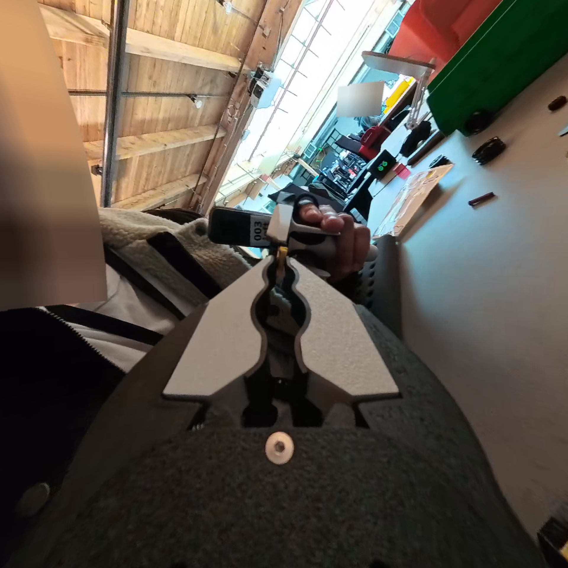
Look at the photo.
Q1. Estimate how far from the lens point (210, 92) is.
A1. 166.7 in

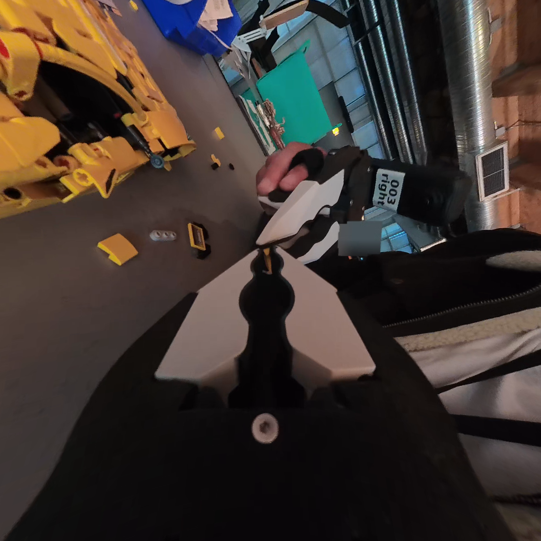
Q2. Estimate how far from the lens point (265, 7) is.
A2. 88.8 in

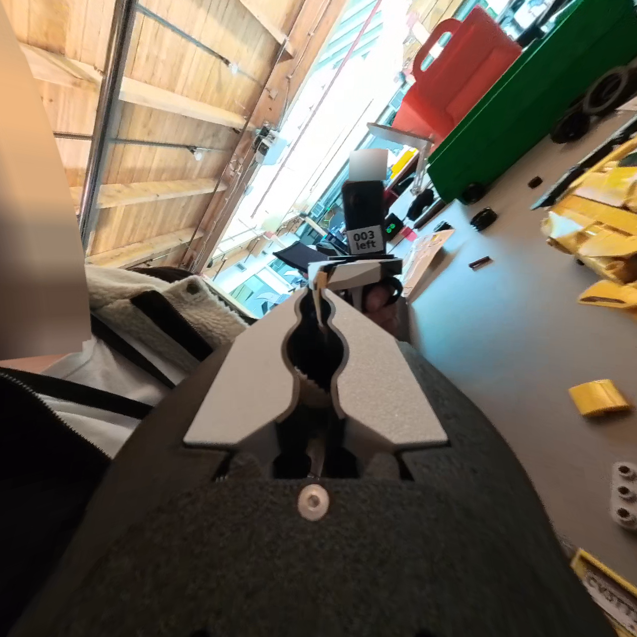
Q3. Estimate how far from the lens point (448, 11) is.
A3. 168.0 in

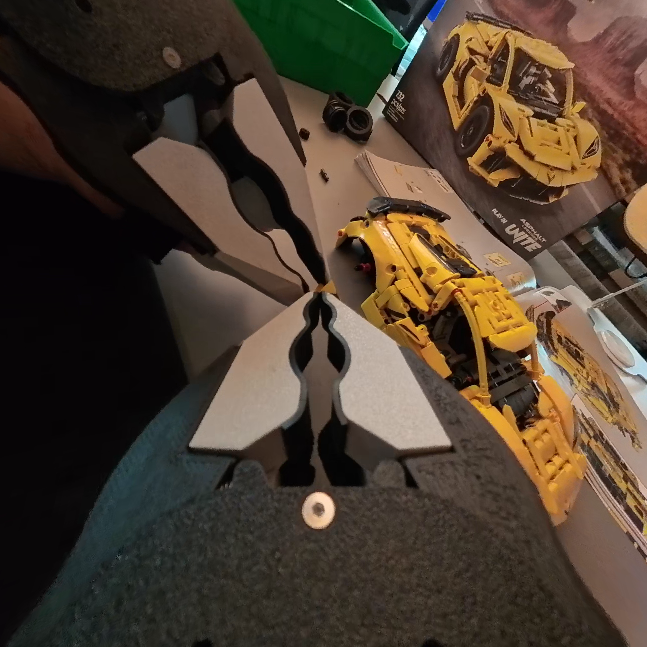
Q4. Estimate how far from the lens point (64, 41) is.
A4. 3.0 in

